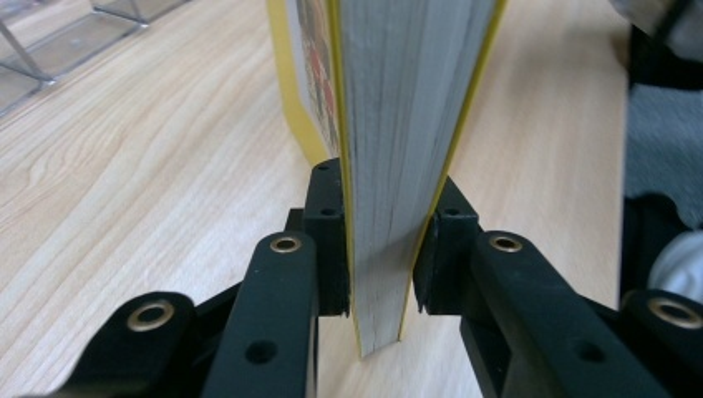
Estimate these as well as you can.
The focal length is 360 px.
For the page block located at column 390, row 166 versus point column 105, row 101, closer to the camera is the page block located at column 390, row 166.
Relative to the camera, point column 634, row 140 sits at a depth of 1.05 m.
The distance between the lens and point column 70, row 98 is 0.22 m.
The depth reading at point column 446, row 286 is 0.08 m.
